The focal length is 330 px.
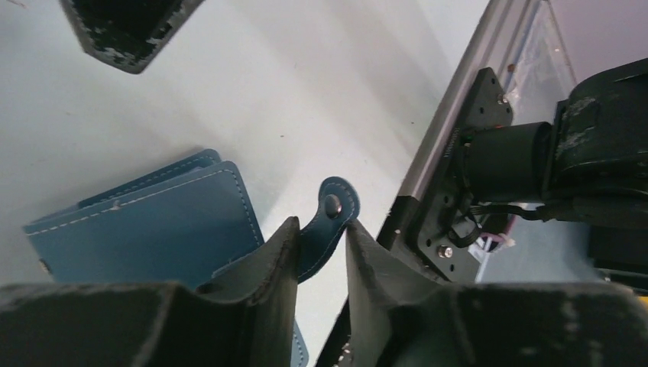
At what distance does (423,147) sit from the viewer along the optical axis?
26.7cm

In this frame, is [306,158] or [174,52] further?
[306,158]

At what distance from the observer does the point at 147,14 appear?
7.2 cm

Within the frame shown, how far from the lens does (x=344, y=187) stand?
13.2 centimetres

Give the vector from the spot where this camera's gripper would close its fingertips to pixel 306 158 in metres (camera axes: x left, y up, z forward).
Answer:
(0.010, 0.033, 0.044)

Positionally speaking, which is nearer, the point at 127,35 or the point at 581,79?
the point at 127,35

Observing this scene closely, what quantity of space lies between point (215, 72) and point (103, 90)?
0.049m

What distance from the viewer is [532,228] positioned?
0.390m

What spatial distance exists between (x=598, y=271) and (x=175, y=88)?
0.692 metres

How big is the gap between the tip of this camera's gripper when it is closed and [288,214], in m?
0.041

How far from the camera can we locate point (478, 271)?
30.5 cm

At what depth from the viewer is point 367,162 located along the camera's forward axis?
0.225 metres

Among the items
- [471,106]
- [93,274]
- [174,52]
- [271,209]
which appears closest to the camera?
[93,274]

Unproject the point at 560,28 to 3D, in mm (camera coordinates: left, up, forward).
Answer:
(-329, 218, 455)

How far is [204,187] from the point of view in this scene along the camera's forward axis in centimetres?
13.1

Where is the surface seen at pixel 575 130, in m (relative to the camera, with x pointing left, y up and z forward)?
(-0.156, 0.034, 0.204)

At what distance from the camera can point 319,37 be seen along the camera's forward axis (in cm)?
20.0

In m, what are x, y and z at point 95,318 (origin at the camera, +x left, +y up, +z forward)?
(0.022, -0.013, 0.031)

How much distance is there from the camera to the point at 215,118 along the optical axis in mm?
160

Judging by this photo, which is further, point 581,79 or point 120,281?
point 581,79

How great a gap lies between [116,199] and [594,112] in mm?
256

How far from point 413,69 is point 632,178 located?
0.154 meters

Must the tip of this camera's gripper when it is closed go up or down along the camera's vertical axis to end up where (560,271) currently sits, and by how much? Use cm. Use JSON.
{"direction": "down", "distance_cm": 10.0}

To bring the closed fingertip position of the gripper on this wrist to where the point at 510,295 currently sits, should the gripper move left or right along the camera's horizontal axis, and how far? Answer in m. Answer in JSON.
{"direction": "right", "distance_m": 0.020}

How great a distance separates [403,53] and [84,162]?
0.218m

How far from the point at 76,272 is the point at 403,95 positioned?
0.730 ft

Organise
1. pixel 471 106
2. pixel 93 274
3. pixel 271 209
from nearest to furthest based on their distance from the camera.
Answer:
pixel 93 274 → pixel 271 209 → pixel 471 106
